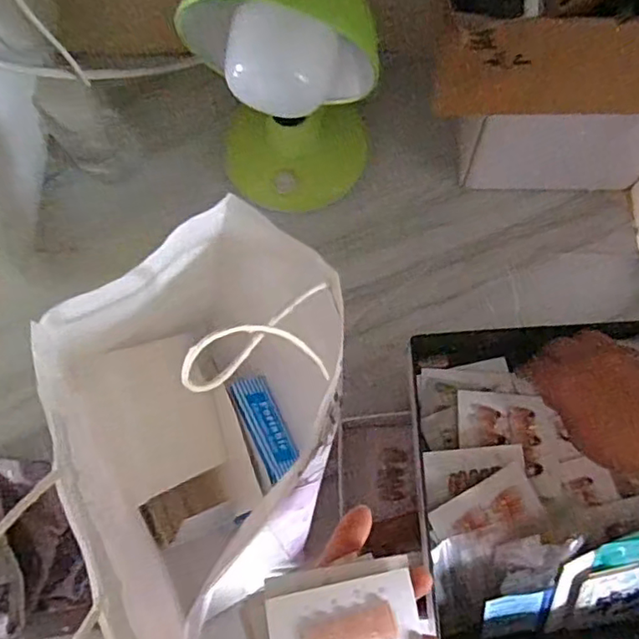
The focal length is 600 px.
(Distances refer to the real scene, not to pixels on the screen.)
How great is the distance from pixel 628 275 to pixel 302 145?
356 mm

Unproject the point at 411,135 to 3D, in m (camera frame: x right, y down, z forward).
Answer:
(0.095, -0.188, 0.601)

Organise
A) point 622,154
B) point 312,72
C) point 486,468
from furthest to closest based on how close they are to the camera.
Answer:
point 622,154 → point 486,468 → point 312,72

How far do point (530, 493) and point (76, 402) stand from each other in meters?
0.325

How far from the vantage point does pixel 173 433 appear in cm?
42.8

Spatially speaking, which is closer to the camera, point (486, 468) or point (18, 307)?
point (486, 468)

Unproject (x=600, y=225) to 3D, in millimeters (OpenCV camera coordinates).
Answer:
(292, -98, 597)

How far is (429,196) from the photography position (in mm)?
605

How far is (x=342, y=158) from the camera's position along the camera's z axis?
1.966 ft

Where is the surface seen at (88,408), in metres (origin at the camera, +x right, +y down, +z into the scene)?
(-0.146, 0.057, 0.392)

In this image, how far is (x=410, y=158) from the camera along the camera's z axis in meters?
0.603

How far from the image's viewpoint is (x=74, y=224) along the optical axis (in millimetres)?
628

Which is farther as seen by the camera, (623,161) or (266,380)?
(623,161)

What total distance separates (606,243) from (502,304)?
0.137 m

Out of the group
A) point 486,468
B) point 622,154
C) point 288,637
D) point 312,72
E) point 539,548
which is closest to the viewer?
point 288,637

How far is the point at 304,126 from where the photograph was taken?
0.593 m

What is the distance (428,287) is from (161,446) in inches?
11.71

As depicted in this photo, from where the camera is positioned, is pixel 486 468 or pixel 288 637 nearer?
pixel 288 637

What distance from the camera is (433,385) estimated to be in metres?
0.490

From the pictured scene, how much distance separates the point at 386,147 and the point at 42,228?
0.351m

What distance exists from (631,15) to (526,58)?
0.062 m

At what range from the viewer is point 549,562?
384mm

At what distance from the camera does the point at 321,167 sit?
59.7 cm
